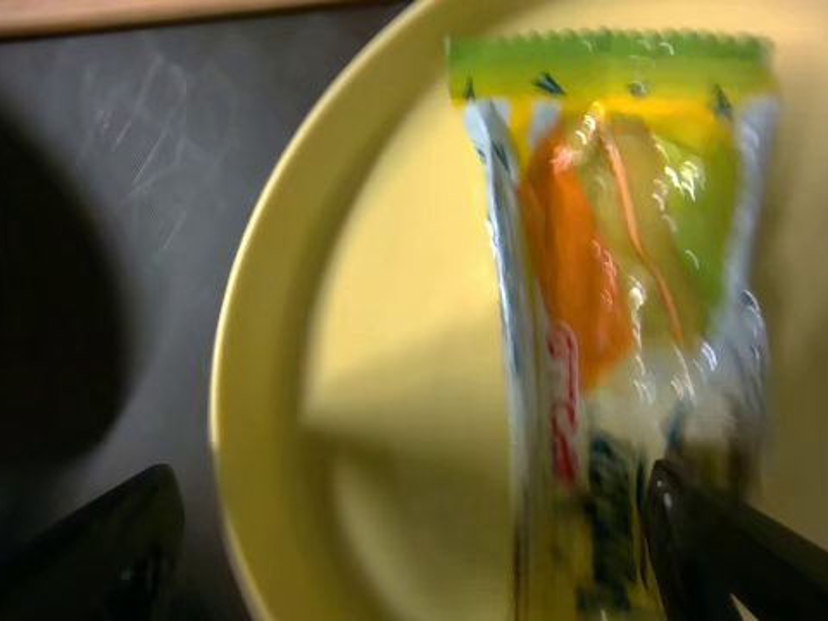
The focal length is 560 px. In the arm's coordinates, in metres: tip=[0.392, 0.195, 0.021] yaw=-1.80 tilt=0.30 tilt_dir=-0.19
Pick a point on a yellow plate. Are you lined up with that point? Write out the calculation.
Yellow plate: at (359, 420)
Spot straight below the gripper: (403, 449)
Offset right in the image ≈ -0.010 m
Offset up in the image ≈ 0.006 m
Image right, in the arm's axes = (cos(yaw), sin(yaw)) = (cos(-1.80), sin(-1.80)) = (-0.227, -0.974)
Image up, in the arm's axes = (-sin(yaw), cos(yaw)) = (0.974, -0.227)
Move = offset right × image right + offset up × image up = -0.010 × (-0.227, -0.974) + 0.006 × (0.974, -0.227) = (0.008, 0.008) m
Target = tip + move = (0.392, 0.195) + (0.008, 0.008) = (0.400, 0.203) m
Distance to move = √(0.008² + 0.008²) = 0.011 m
Lined up (within 0.02 m)? 0.011 < 0.02, so yes
